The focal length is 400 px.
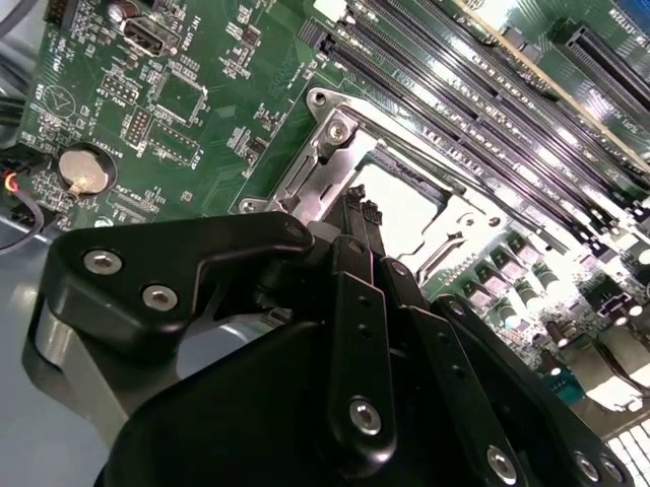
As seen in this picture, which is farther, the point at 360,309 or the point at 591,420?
the point at 591,420

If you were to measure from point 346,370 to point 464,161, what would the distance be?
0.402 ft

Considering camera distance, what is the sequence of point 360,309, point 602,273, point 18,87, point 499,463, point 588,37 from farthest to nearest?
point 602,273, point 18,87, point 588,37, point 360,309, point 499,463

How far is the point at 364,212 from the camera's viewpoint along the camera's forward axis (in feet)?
0.50

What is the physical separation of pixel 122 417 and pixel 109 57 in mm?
139

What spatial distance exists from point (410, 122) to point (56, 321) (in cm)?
13.3

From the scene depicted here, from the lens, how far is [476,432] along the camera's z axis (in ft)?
0.23

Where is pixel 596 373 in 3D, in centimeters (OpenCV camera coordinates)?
(13.5, 6.6, 19.7)

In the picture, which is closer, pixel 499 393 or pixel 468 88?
pixel 499 393

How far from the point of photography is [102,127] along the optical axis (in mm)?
162

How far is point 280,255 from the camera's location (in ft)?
0.34

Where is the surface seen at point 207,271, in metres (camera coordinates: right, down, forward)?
(-0.025, 0.006, 0.087)

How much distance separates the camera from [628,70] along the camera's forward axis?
0.450 feet

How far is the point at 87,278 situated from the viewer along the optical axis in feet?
0.22

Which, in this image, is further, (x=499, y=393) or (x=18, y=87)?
(x=18, y=87)

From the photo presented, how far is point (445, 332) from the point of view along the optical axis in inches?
3.79

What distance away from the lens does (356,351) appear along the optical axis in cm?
7.6

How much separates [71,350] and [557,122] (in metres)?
0.17

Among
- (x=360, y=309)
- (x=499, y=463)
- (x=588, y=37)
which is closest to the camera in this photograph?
(x=499, y=463)

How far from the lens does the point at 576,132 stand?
0.16m

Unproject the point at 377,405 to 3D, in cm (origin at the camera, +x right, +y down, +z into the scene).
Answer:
(0.9, 2.7, 6.6)

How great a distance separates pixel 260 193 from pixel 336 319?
105mm

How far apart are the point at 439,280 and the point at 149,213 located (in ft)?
0.46
